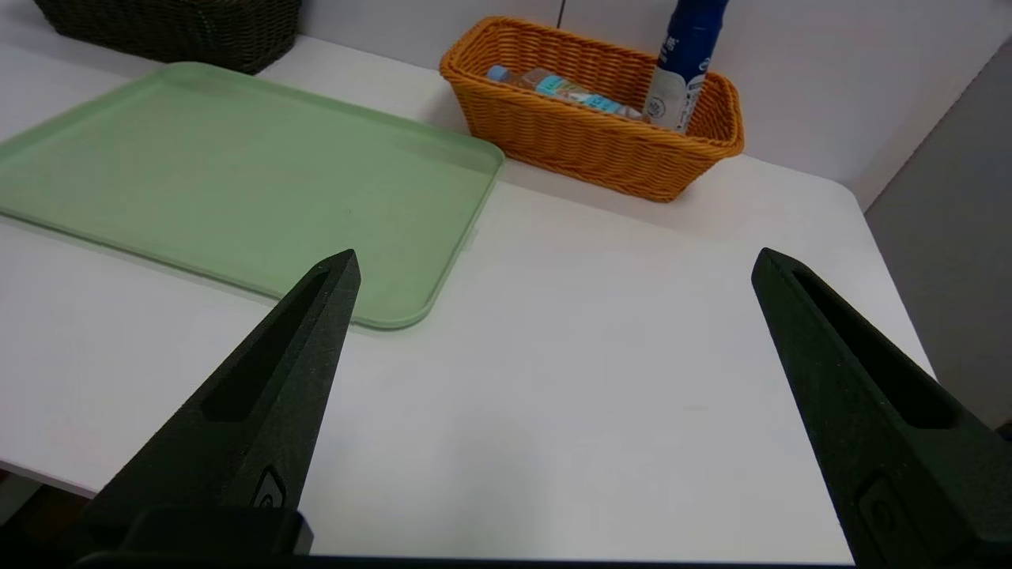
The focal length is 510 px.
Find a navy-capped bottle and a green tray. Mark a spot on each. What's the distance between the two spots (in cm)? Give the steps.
Navy-capped bottle: at (673, 88), depth ~ 48.7 cm
Green tray: at (230, 175), depth ~ 44.4 cm
Offset in the image plane ~ 41.0 cm
Depth offset = 48.7 - 44.4 = 4.3 cm
Total distance = sqrt(offset in the image plane**2 + depth offset**2) = sqrt(41.0**2 + 4.3**2) = 41.2 cm
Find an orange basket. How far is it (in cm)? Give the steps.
Pixel: (623, 155)
Opposite edges: (440, 65), (739, 153)
Span in pixels = sqrt((739 - 440)**2 + (153 - 65)**2) = 312 px
Physical span ~ 27.8 cm
Distance = focal length * physical span / span in pixels = 510 * 27.8 / 312 = 45.4 cm
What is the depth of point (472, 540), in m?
0.266
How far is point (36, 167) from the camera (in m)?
0.410
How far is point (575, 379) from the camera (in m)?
0.351
